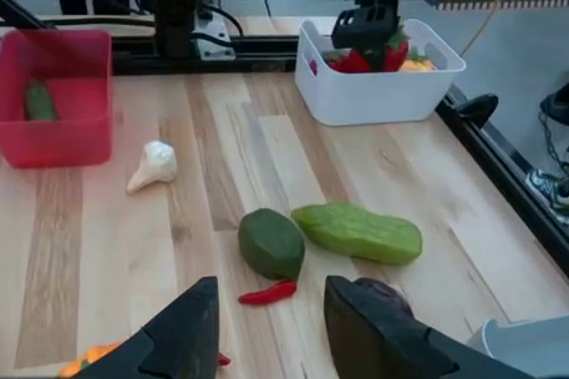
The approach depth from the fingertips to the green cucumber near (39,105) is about 38.0 cm.
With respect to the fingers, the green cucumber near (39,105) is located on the left.
